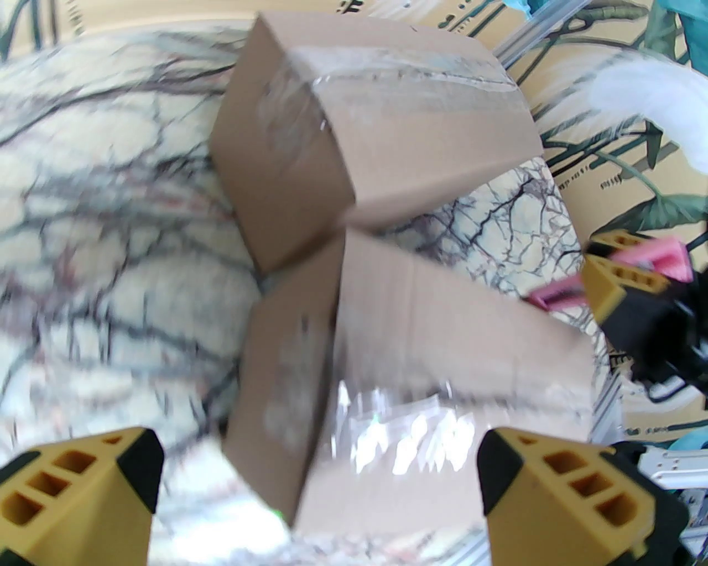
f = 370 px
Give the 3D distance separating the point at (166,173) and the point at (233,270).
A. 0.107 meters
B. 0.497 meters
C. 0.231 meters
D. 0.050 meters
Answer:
A
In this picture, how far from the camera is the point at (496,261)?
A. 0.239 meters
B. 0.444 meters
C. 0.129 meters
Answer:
B
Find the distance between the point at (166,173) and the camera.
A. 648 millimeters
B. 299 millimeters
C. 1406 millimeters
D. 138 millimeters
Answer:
B
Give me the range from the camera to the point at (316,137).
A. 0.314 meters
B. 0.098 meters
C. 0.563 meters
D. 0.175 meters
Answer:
D
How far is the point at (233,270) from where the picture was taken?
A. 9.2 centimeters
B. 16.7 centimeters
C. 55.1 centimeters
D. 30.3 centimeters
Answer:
D
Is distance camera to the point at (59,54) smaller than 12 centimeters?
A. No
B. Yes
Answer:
A
